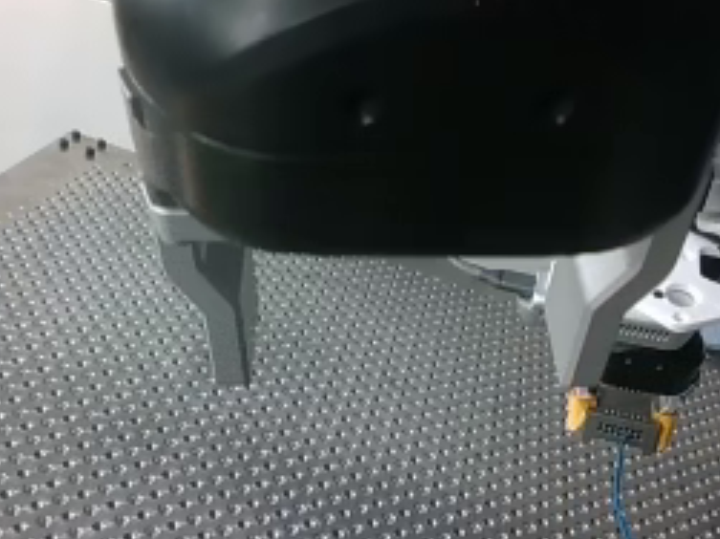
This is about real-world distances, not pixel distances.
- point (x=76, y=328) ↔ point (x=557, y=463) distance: 39.9 cm
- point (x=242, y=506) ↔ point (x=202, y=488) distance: 2.9 cm
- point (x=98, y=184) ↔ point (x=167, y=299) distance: 21.1 cm
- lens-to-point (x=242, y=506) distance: 56.5 cm
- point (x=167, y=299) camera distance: 75.2 cm
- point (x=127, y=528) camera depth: 52.1 cm
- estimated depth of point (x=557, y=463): 69.7 cm
